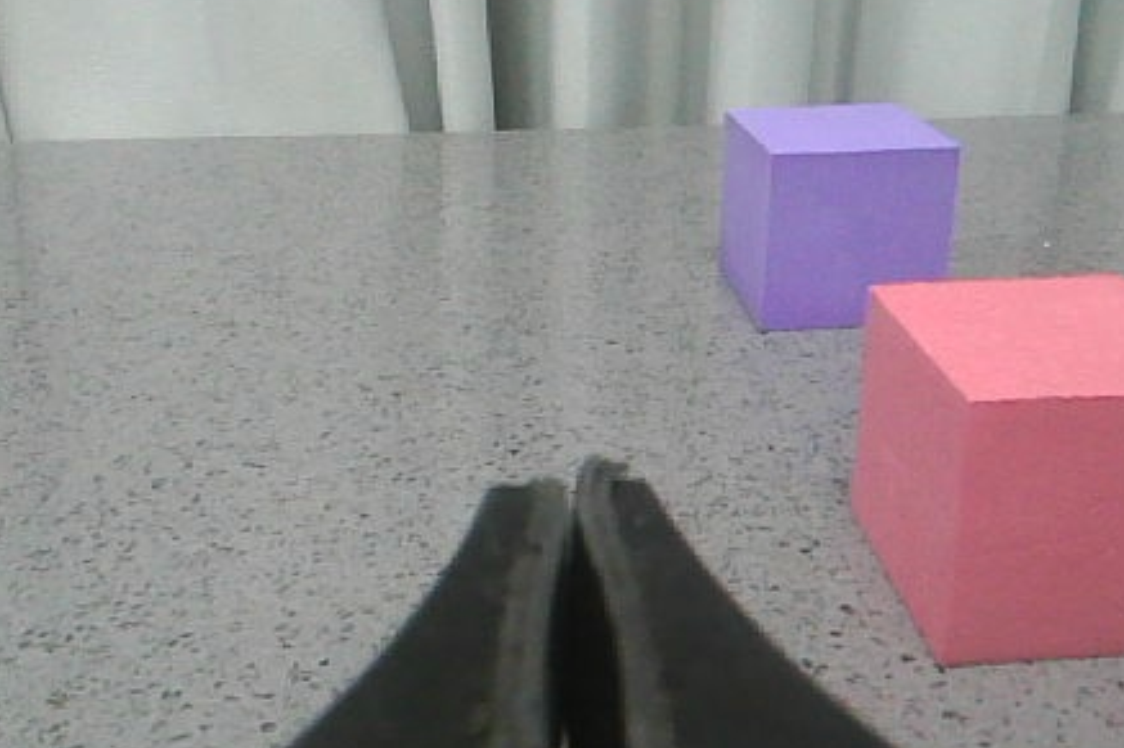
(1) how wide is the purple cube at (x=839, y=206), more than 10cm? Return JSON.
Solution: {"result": false}
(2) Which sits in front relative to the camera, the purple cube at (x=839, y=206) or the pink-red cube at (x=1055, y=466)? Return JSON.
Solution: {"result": "pink-red cube"}
